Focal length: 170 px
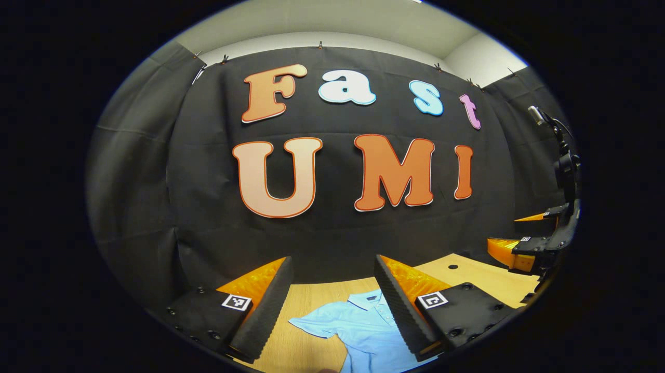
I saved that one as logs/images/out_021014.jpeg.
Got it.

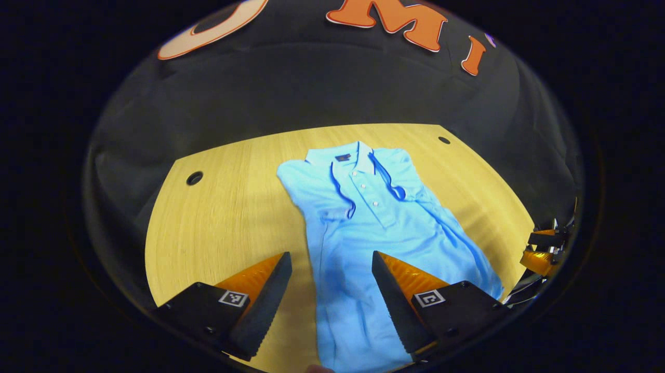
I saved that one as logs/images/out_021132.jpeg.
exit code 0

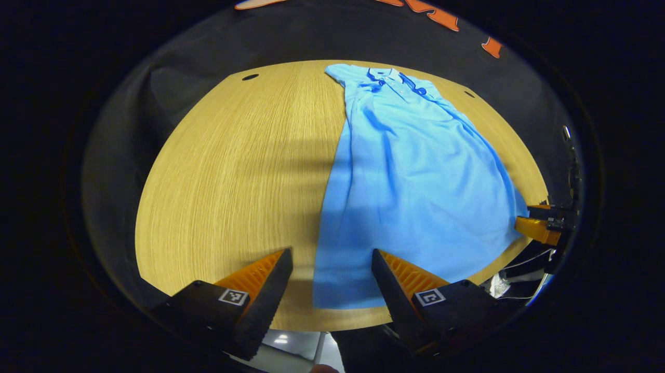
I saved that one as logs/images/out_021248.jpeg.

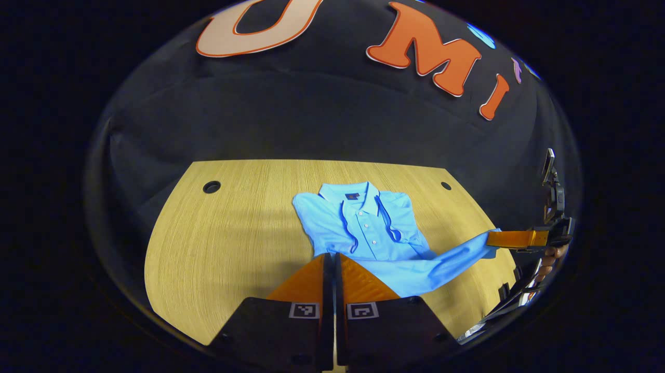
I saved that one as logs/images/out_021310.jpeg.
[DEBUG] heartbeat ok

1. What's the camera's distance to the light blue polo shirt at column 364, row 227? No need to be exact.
36 cm
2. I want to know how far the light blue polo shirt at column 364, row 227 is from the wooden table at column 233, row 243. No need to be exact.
28 cm
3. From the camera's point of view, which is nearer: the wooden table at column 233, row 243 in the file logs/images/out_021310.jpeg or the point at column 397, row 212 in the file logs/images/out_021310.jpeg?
the wooden table at column 233, row 243 in the file logs/images/out_021310.jpeg
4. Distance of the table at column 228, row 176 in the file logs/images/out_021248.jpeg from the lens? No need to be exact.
19 cm
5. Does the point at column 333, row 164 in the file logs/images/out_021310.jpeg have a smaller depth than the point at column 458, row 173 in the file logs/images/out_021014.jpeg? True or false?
true
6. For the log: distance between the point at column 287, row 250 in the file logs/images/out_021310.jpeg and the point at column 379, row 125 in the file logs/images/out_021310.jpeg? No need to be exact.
44 cm
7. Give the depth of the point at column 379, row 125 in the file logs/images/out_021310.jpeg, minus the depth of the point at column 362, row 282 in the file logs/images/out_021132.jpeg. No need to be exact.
24 cm
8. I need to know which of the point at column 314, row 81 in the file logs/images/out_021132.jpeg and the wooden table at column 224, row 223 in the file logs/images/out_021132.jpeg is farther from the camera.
the point at column 314, row 81 in the file logs/images/out_021132.jpeg
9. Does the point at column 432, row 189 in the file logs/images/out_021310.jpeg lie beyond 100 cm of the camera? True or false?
false
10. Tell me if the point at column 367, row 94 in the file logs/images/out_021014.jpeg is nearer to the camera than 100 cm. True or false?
true
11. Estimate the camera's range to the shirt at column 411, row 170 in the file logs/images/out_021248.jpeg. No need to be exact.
18 cm
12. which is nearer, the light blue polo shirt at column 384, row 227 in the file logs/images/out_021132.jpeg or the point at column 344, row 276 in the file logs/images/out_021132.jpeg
the point at column 344, row 276 in the file logs/images/out_021132.jpeg
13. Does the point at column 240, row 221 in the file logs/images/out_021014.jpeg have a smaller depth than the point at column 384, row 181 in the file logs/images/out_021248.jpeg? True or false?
false
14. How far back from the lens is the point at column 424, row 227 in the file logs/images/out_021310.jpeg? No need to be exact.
38 cm
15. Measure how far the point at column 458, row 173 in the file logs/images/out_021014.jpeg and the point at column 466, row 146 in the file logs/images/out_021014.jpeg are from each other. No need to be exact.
20 cm
